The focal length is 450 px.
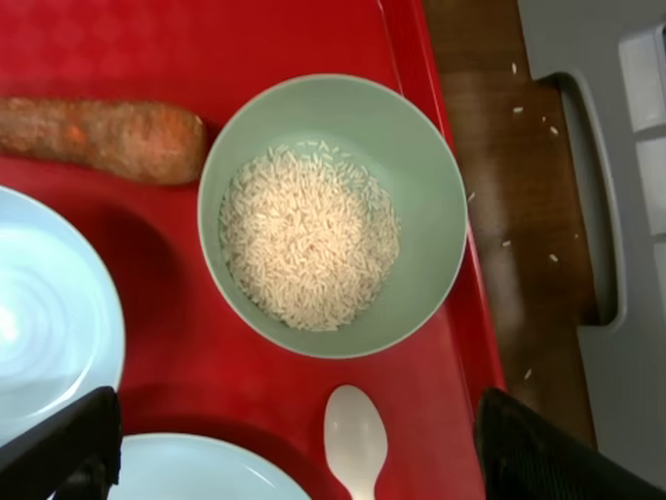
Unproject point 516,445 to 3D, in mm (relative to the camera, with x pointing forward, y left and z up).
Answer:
(80, -32, -34)

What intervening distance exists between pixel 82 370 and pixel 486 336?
0.20 meters

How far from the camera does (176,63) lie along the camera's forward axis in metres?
0.22

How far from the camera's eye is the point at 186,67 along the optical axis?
0.717 feet

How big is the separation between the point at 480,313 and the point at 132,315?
18.0 centimetres

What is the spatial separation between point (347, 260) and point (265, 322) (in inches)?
2.25

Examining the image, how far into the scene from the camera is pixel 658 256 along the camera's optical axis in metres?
0.24

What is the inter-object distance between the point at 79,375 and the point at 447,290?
0.17m

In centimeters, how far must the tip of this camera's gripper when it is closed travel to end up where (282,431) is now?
14.6

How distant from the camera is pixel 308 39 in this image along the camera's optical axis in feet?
0.78

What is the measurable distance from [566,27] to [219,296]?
0.24 meters

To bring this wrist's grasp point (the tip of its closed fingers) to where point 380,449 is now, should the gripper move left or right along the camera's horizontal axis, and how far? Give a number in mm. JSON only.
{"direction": "right", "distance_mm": 32}

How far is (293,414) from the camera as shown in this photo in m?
0.23

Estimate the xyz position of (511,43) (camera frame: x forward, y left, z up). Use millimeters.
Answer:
(280, -108, 125)

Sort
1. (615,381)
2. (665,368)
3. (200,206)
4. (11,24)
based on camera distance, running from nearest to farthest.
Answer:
(200,206), (11,24), (665,368), (615,381)

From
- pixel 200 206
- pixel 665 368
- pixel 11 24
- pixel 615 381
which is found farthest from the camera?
pixel 615 381

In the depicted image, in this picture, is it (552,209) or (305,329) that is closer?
(305,329)

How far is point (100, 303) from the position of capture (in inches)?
7.68

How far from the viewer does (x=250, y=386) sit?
224mm

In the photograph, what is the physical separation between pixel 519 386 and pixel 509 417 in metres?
0.21

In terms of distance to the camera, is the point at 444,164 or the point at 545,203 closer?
the point at 444,164

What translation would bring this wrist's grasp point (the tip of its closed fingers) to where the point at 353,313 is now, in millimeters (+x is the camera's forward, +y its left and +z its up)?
(127, -17, 3)

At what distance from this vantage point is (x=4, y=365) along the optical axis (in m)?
0.19

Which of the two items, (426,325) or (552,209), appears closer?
(426,325)

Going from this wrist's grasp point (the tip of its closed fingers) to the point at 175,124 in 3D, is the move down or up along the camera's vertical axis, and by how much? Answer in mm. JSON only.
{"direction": "up", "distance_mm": 85}

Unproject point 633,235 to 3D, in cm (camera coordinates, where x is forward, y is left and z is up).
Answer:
(24.5, -15.7, 0.8)

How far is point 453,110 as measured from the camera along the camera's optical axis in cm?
26.6
